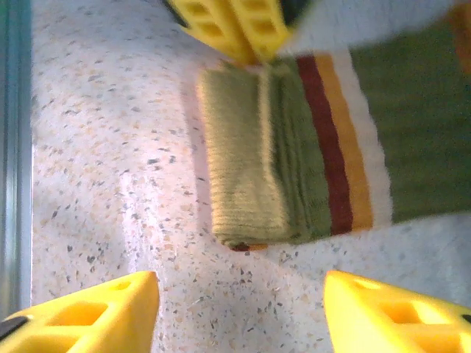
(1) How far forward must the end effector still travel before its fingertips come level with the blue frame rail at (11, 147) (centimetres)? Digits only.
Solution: 8.3
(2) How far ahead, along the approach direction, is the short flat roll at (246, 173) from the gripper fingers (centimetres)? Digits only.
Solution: 4.6
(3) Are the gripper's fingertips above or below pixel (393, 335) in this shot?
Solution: above
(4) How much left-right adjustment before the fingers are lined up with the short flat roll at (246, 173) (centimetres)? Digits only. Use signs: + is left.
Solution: -0.3
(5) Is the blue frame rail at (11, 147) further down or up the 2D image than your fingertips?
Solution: up
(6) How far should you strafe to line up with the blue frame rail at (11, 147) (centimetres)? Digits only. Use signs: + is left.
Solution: 12.8
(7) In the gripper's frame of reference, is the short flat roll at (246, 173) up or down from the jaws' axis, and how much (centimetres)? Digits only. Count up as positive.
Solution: 1.9
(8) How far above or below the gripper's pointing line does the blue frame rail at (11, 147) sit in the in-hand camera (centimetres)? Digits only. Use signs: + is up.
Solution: 1.8
